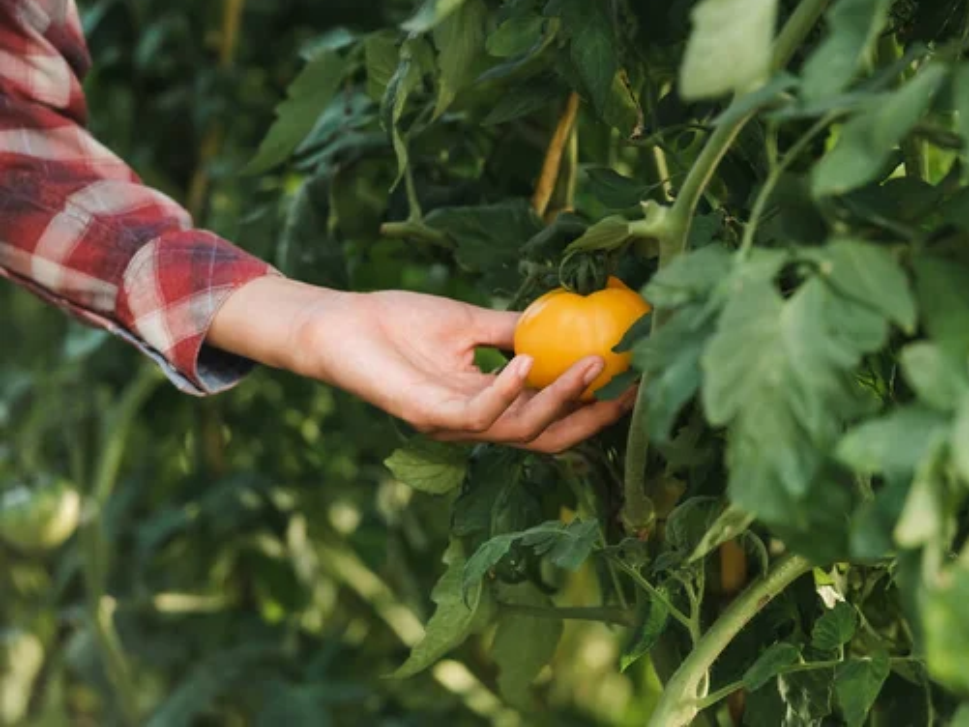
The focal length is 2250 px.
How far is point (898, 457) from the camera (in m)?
0.820
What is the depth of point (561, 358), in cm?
109.4
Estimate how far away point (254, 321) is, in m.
1.203
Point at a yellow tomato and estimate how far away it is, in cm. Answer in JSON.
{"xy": [579, 331], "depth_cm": 108.1}
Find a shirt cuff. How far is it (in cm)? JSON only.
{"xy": [186, 304], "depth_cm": 123.4}
